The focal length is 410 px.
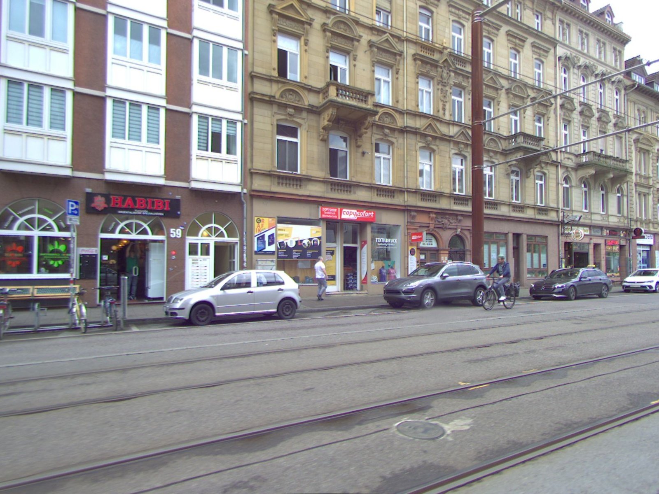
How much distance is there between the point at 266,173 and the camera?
671 inches

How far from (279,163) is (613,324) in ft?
43.0

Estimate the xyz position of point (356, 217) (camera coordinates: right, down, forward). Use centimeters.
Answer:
(125, -133, 1912)

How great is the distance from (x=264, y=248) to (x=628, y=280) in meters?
22.5

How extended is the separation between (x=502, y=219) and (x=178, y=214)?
1881 cm

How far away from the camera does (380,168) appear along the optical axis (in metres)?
20.4

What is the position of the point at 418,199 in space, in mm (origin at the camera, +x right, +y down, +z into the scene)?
(4613, -2344, 20943)

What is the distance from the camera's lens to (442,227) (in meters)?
22.0

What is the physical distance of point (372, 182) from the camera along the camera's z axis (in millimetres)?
19491

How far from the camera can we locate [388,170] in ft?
67.5

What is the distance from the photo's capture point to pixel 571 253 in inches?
1198

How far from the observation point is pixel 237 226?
53.4ft

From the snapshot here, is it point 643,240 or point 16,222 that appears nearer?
point 16,222

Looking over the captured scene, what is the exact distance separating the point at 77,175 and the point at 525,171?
24268 mm

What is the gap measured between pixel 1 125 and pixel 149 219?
512cm

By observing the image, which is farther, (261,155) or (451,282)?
(261,155)

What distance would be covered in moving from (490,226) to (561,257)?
7.37m

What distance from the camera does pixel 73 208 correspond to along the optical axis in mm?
11543

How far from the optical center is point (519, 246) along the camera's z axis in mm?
25439

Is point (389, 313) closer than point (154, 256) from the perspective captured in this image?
Yes

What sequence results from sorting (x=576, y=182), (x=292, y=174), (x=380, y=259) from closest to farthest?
1. (x=292, y=174)
2. (x=380, y=259)
3. (x=576, y=182)

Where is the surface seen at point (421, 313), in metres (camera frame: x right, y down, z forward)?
(2.76, 1.90, 12.05)

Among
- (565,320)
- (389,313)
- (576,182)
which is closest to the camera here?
(565,320)
